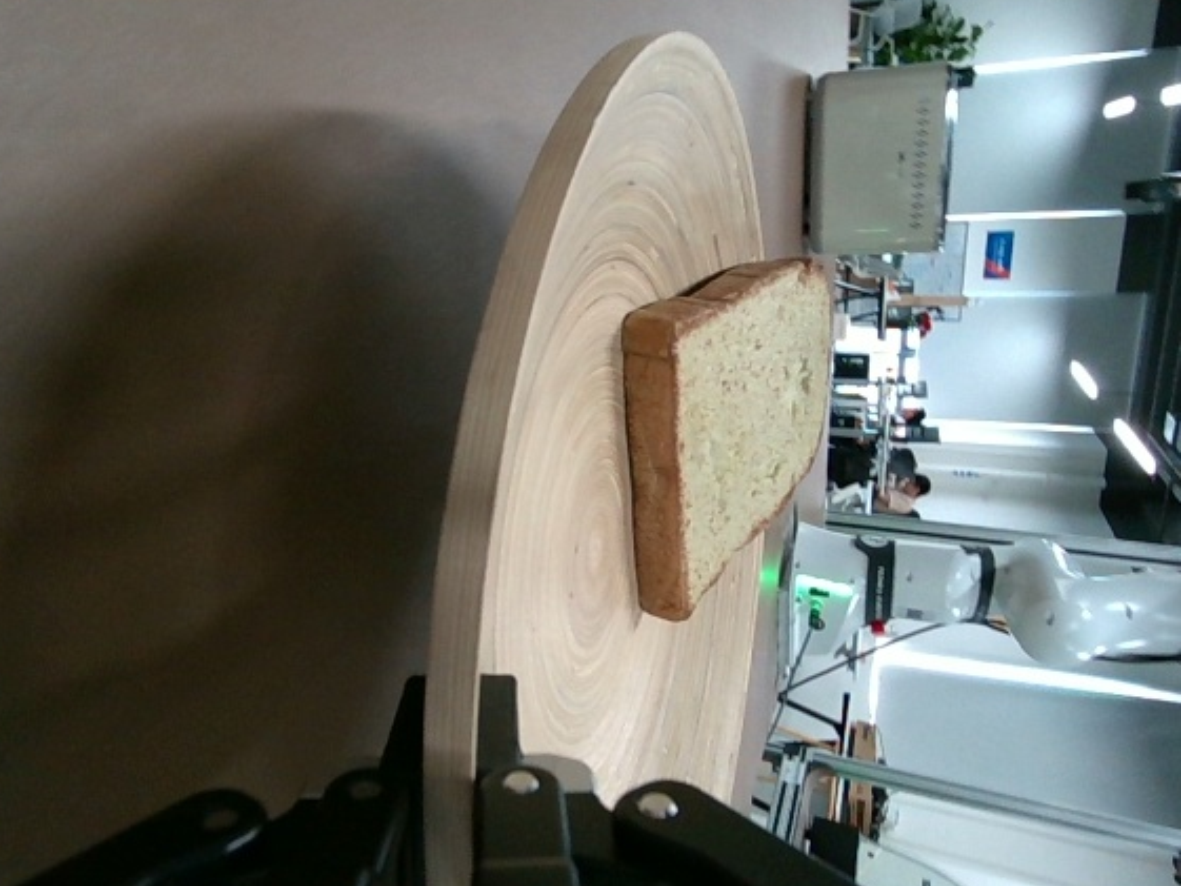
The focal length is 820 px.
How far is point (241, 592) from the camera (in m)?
0.190
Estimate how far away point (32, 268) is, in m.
0.140
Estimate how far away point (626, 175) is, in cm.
22.0
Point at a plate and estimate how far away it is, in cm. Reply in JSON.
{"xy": [569, 430], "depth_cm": 22.0}
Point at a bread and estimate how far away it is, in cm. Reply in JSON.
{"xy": [727, 430], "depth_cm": 28.7}
